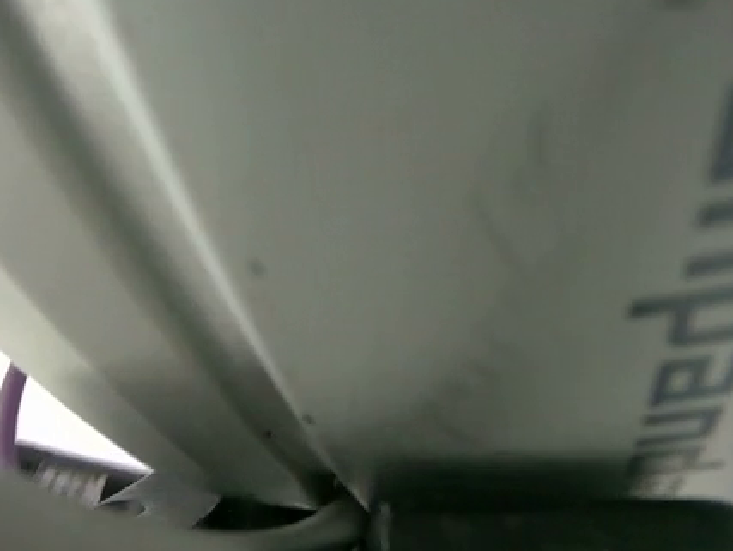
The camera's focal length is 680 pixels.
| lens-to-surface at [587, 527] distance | 3.3cm. |
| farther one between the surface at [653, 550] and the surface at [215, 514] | The surface at [215, 514]. |
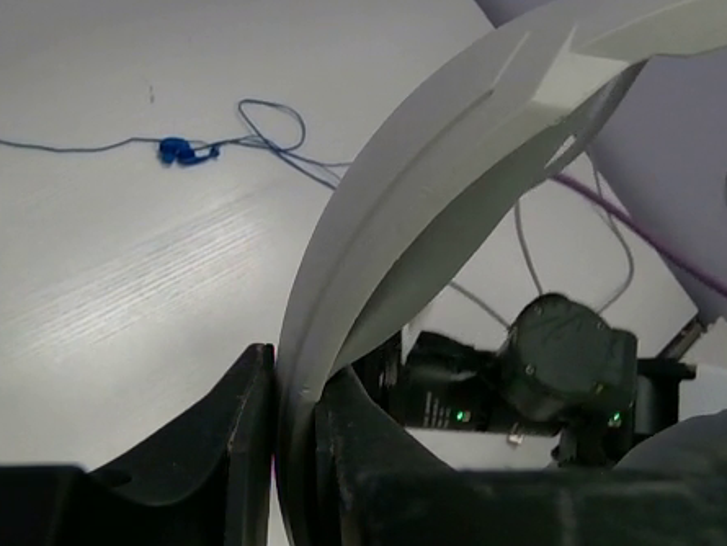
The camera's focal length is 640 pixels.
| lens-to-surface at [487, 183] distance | 11.6cm. |
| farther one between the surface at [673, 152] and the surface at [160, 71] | The surface at [673, 152]. |
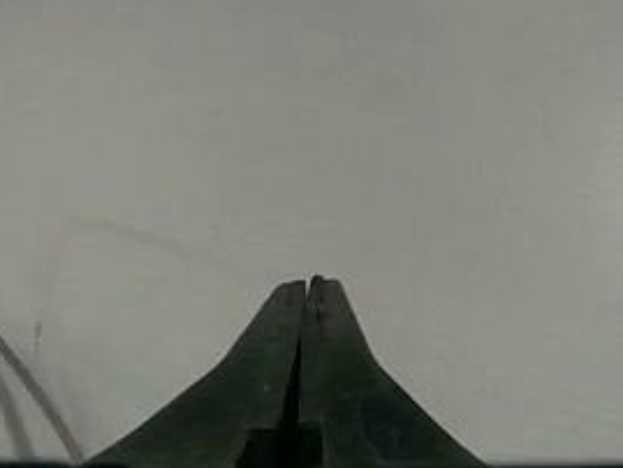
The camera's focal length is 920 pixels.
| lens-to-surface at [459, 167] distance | 32.1cm. |
